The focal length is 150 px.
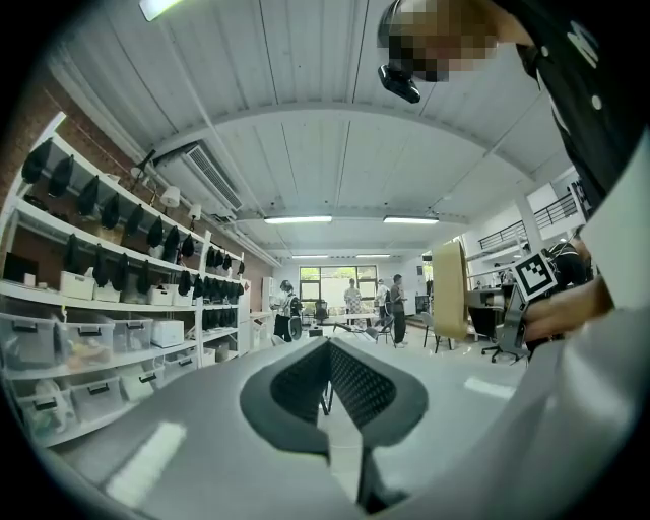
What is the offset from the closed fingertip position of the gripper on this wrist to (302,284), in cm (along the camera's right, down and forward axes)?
(-91.2, 76.9, 515.5)

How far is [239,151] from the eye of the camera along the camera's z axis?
152.1cm

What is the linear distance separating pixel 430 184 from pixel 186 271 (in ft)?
11.808

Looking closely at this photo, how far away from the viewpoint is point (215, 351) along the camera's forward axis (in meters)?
1.684

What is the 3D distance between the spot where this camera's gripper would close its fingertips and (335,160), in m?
2.230

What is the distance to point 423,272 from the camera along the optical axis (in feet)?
16.719

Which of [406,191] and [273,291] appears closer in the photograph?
[406,191]

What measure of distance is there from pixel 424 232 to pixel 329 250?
2890 mm

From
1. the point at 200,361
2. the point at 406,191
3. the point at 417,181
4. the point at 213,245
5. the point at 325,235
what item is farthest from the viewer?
the point at 325,235

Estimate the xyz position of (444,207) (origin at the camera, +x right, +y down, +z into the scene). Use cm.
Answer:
(252.6, -117.2, 275.9)

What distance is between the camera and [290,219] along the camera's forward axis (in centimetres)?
256.2

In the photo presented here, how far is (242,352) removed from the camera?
2364 mm

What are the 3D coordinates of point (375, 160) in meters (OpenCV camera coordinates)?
(0.640, -1.366, 1.810)

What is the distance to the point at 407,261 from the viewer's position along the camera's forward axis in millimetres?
5259

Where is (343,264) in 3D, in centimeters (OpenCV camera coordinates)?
(53.6, 10.7, 516.0)

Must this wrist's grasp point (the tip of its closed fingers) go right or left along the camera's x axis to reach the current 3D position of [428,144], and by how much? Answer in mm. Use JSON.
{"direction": "right", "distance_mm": 1243}

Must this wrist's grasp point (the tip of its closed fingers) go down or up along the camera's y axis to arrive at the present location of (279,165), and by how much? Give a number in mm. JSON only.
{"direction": "up", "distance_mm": 1373}

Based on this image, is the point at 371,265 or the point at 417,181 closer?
the point at 417,181

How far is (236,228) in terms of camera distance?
2797 millimetres

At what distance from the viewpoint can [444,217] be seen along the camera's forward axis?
2999mm

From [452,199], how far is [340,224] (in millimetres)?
2520

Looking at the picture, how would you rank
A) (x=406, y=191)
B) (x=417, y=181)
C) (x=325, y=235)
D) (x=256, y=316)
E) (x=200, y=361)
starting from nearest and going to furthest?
(x=200, y=361)
(x=417, y=181)
(x=406, y=191)
(x=256, y=316)
(x=325, y=235)

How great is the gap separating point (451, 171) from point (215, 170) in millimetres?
3338

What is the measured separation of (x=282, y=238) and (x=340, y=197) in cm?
240.5

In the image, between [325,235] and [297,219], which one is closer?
[297,219]

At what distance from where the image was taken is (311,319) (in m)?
5.420

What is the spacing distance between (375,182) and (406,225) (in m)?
1.952
